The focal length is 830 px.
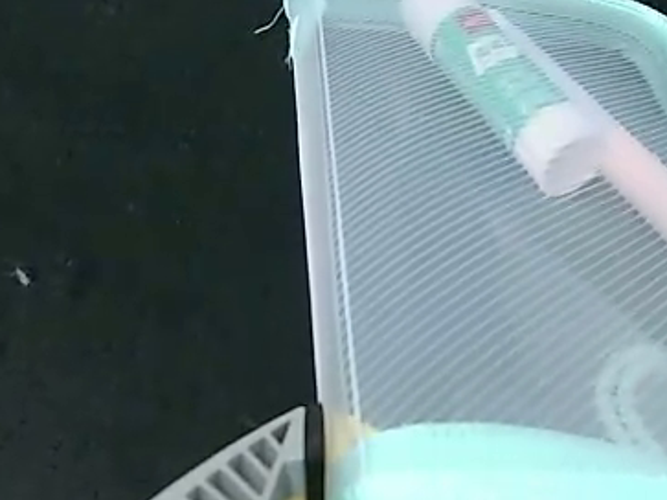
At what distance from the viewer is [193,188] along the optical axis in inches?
10.13

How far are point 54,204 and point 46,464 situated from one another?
0.253 ft

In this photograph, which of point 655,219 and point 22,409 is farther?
point 22,409

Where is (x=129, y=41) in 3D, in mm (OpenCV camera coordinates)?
(-61, -62, 257)

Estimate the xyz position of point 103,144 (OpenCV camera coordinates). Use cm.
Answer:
(-6.9, -3.1, 25.5)

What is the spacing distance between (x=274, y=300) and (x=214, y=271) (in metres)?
0.02

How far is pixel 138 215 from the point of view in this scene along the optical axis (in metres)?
0.26

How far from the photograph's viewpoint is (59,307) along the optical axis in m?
0.25

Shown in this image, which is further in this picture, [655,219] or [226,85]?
[226,85]

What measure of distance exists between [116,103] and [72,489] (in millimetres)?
116

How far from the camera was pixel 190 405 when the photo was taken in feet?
0.83

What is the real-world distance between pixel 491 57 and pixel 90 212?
125 millimetres

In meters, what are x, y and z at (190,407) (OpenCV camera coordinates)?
(-0.044, 0.048, 0.254)

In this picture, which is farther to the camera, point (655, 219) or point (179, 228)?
point (179, 228)

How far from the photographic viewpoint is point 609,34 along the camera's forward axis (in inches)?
10.16

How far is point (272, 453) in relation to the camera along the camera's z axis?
0.397 feet

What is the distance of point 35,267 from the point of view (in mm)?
252

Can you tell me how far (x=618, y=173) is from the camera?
0.21 m

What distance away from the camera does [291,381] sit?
0.848ft

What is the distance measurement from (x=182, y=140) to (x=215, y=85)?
0.02m
